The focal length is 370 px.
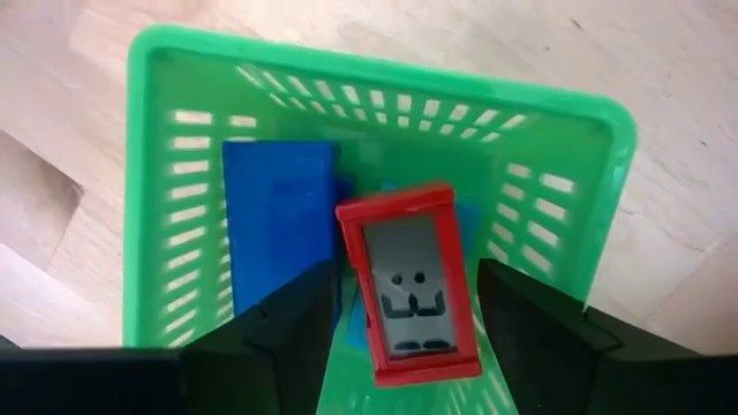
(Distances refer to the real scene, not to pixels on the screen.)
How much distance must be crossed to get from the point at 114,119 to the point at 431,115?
0.130m

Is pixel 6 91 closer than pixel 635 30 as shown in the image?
No

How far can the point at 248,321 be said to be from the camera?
6.7 centimetres

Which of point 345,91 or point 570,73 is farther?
point 570,73

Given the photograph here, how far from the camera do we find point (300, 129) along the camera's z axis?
0.464 feet

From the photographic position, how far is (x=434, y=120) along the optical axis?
119 mm

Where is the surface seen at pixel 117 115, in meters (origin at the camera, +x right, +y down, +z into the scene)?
(-0.104, -0.038, 0.152)

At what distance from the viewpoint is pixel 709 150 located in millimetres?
134

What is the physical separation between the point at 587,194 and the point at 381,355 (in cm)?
7.0

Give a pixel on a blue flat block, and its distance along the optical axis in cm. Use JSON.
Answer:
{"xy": [277, 219], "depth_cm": 11.6}

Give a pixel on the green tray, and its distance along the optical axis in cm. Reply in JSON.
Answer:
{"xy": [185, 173], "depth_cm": 10.9}

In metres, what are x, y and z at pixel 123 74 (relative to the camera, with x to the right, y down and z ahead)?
(-0.099, -0.054, 0.148)

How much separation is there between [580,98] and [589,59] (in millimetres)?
67

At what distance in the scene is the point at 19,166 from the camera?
0.526 feet

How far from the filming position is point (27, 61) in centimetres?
15.0

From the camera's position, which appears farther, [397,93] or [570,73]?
[570,73]

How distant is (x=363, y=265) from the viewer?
0.351 ft

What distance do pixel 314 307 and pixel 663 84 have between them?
143mm

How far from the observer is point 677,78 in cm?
13.0
